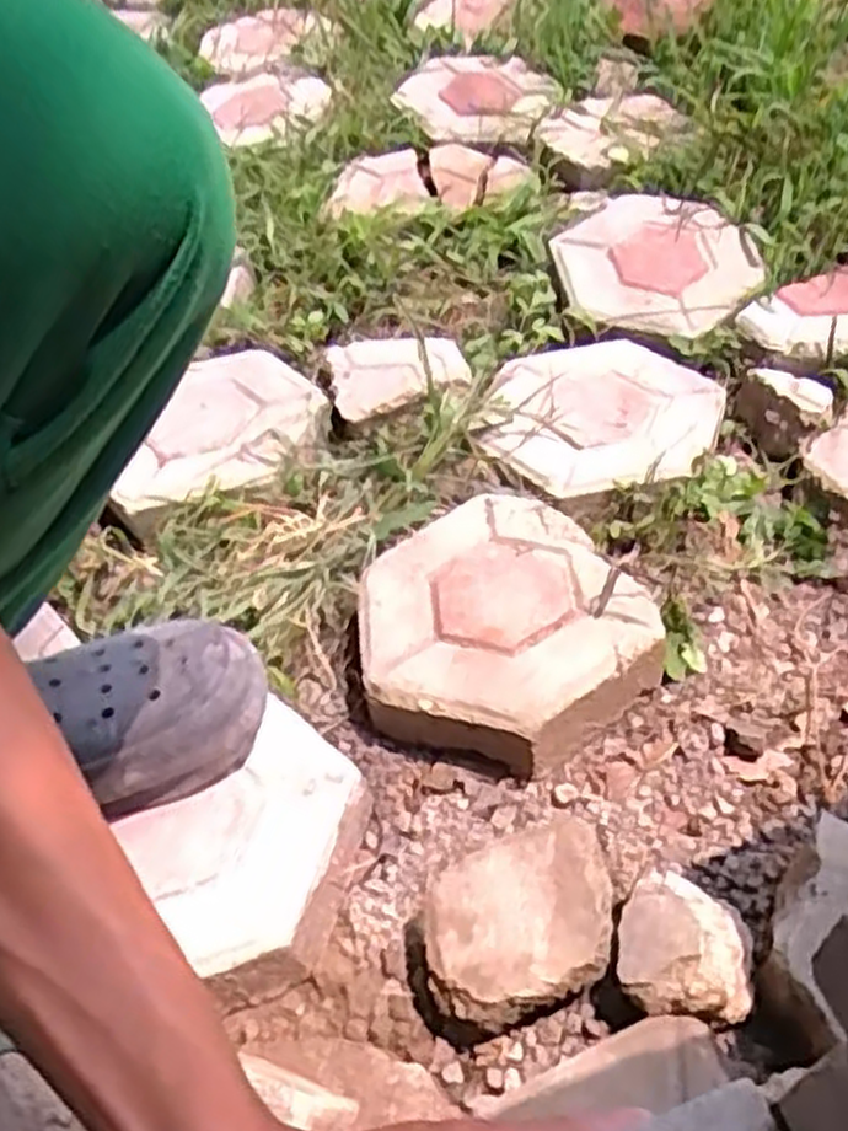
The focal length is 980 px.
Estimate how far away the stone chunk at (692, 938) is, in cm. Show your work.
Edges: (668, 870), (668, 1014)
Physical span: about 7.6 cm
Apparent span = 1014 - 870 = 144 px
Distance from the camera = focal length * physical span / apparent span = 980 * 7.6 / 144 = 51.7 cm
